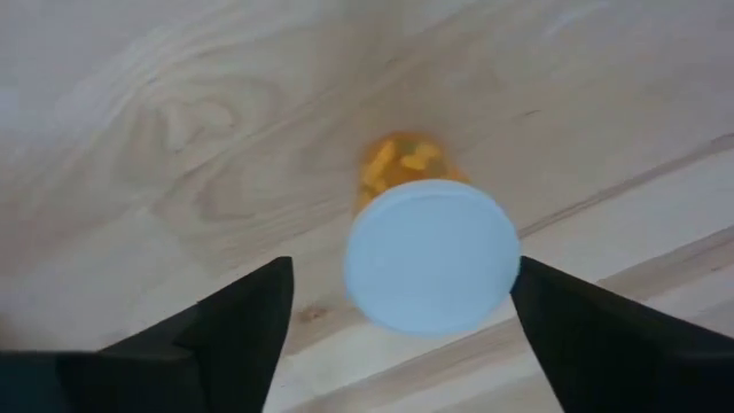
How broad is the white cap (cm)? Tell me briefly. Width-wise, the white cap comes in at 4.4 cm.
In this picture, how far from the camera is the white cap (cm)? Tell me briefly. In this image, the depth of the white cap is roughly 9.4 cm.
